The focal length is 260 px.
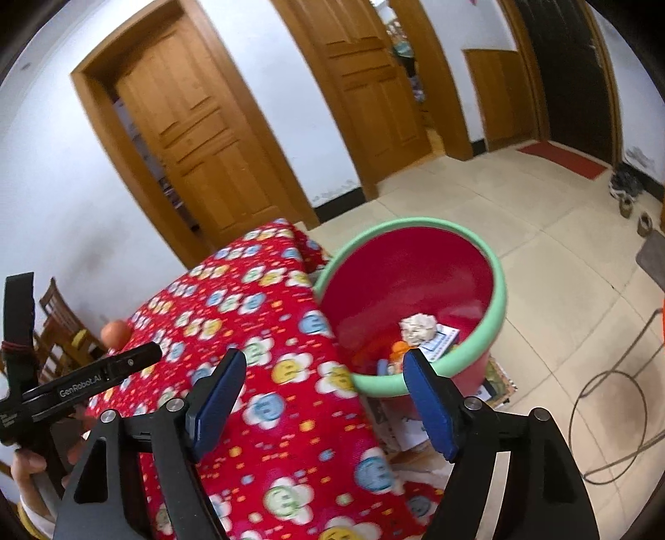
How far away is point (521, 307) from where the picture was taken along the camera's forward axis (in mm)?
689

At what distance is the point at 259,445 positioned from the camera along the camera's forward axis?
176mm

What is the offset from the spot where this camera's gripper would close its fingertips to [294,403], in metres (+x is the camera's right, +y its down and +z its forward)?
(-0.028, 0.061, 0.065)

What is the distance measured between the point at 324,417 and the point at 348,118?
5.264 ft

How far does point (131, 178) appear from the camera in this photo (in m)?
1.164

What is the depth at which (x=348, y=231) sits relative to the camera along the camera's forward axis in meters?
1.495

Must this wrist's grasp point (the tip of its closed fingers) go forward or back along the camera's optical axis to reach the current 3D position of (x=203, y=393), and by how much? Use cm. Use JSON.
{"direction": "back", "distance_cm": 5.1}

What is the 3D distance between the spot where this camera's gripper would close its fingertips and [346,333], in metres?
0.272

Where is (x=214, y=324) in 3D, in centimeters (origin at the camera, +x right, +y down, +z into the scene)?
(-15.7, 5.6, 33.0)

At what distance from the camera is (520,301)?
70.7 cm

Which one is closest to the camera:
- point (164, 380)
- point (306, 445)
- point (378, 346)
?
point (306, 445)

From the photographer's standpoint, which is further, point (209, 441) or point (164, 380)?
point (164, 380)

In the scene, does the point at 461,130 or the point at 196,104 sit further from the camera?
the point at 461,130

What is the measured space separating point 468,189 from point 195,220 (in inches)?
78.18

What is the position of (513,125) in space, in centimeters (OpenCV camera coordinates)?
(161.4, -137.8, 144.9)

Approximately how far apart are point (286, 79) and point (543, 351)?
5.620ft

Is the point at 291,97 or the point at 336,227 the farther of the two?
the point at 336,227

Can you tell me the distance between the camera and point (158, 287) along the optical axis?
165.1 centimetres

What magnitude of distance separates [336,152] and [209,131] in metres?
0.878

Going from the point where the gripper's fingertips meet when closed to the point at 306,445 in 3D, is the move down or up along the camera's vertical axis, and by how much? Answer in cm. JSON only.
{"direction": "down", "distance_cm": 8.3}

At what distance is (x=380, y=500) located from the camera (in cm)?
11.7

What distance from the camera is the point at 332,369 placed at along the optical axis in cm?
20.8

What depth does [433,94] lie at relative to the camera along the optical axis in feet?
4.812

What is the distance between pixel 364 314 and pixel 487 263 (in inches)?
8.94

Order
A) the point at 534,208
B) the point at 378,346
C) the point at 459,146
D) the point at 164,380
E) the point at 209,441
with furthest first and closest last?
the point at 459,146, the point at 534,208, the point at 378,346, the point at 164,380, the point at 209,441

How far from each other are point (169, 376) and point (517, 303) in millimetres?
970

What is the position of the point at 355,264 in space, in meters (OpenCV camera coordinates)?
(0.042, -0.029, 0.379)
